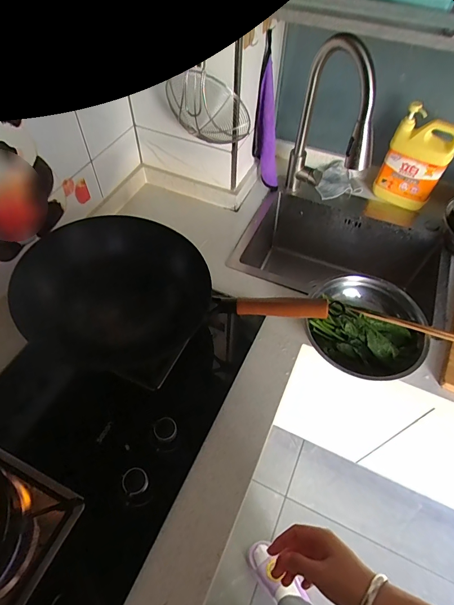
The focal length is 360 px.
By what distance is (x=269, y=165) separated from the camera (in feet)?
3.240

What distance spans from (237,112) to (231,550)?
1303mm

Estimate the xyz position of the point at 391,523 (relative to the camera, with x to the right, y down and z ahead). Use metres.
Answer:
(0.573, 0.767, 1.236)

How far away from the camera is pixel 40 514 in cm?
55.5

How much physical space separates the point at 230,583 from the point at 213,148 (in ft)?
4.290

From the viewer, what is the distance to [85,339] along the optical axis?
25.75 inches

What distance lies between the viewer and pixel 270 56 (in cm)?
81.7

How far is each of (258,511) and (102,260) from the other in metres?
1.031

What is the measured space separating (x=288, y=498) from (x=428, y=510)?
48.2 centimetres

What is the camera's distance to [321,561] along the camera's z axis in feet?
1.253

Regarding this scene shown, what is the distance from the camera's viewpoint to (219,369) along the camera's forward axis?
852 millimetres

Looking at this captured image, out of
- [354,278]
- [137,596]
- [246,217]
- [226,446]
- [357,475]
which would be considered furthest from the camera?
[357,475]

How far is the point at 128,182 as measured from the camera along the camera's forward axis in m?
0.993

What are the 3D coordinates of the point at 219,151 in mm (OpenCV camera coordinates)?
(-18, -379, 894)

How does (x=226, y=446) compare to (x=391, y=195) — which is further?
(x=391, y=195)

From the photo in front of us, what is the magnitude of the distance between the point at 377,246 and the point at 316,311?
1.780ft

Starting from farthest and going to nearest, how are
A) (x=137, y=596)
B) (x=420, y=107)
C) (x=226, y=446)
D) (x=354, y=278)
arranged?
(x=420, y=107) → (x=354, y=278) → (x=226, y=446) → (x=137, y=596)

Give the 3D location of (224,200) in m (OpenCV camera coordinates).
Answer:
(-0.007, -0.285, 0.993)

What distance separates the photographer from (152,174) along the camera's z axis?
1.036 metres

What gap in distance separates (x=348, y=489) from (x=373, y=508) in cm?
9.6

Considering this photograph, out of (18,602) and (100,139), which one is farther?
(100,139)

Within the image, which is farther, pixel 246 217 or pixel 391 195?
pixel 246 217

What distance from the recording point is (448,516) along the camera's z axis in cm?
122.1
